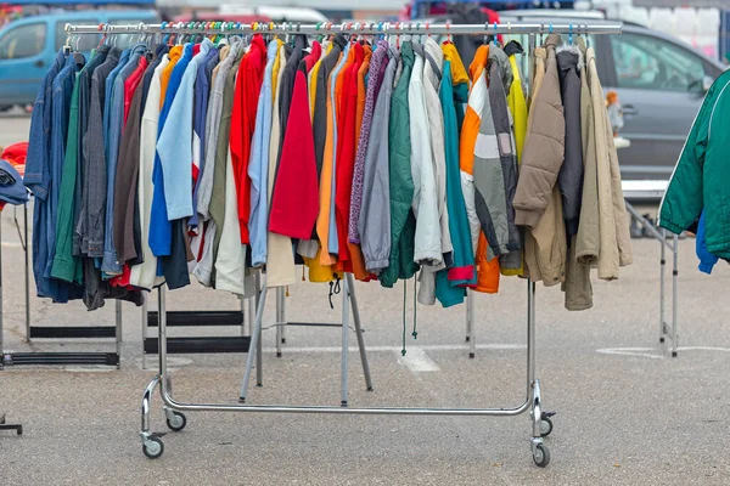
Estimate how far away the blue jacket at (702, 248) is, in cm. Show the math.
Endpoints: (701, 213), (709, 274)
Real span ≈ 27.8 cm
Span in pixels = √((709 − 701)² + (274 − 213)²) = 62 px
Focal length ≈ 1260 px
Distance from the camera = focal length × real span ÷ span in pixels = 1260 × 27.8 ÷ 62 = 565.0 cm
